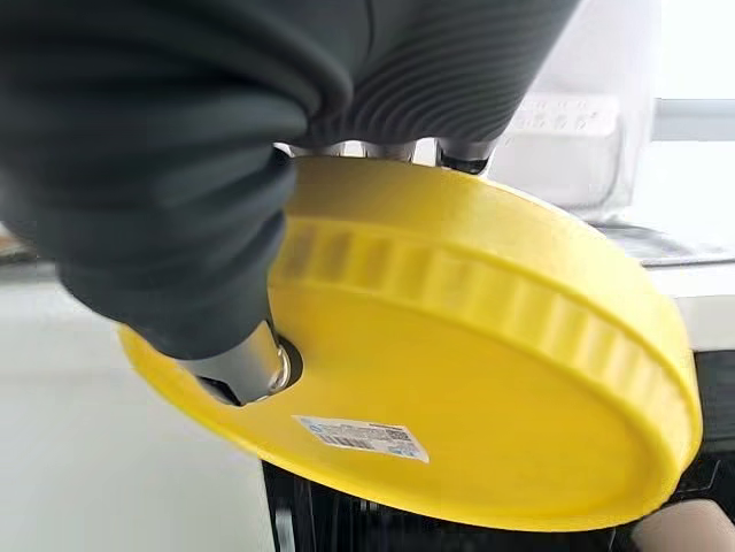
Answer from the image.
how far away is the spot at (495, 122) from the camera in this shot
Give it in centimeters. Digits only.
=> 9.8
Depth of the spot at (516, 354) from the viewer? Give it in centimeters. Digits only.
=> 8.4
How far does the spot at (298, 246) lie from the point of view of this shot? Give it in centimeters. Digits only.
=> 8.8
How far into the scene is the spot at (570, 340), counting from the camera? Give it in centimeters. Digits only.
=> 8.2
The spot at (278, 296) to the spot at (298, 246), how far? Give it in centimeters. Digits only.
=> 1.6
